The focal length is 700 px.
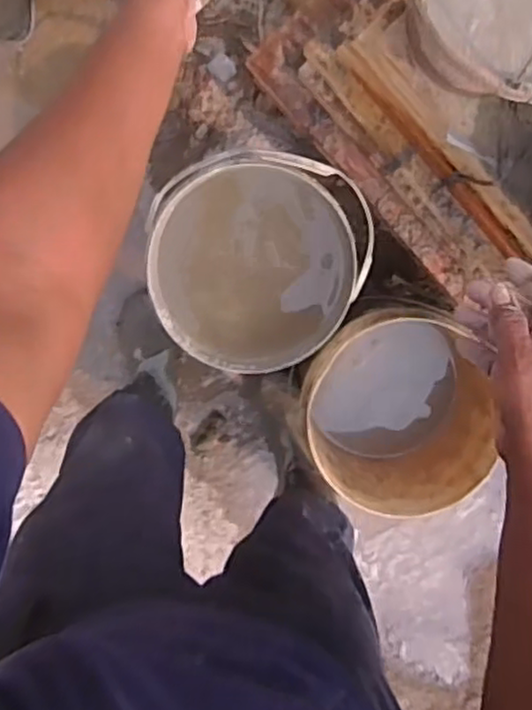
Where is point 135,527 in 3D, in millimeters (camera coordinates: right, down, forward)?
(-144, 186, 799)

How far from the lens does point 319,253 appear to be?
3.884 ft

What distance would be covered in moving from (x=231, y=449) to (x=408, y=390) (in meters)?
0.397

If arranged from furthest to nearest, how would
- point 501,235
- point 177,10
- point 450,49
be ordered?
1. point 501,235
2. point 450,49
3. point 177,10

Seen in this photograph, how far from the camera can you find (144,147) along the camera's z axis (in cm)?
45.3

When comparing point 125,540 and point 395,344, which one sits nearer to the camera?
point 125,540

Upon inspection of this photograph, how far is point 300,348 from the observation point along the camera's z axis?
3.636 ft

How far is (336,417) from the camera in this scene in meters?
1.272

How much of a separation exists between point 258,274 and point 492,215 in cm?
40.6

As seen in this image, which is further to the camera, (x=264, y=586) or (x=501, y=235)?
(x=501, y=235)

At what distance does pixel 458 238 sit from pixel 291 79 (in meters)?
0.373

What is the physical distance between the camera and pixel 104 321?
1355 millimetres

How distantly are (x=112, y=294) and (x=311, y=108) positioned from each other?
20.77 inches

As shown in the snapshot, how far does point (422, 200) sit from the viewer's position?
1068mm

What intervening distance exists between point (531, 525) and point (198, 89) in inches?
42.75

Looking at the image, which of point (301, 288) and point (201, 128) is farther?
point (201, 128)

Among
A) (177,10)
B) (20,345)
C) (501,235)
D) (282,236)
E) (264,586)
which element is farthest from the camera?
(282,236)

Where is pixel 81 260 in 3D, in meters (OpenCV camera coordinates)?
(-0.100, -0.052, 0.374)

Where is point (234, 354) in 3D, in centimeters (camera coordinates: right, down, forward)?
(-5.0, -0.4, 110.3)

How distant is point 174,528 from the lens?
893 mm

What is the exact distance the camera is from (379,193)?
113.5 cm

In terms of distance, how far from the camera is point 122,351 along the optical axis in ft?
4.557

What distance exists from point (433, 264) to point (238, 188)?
40.3cm
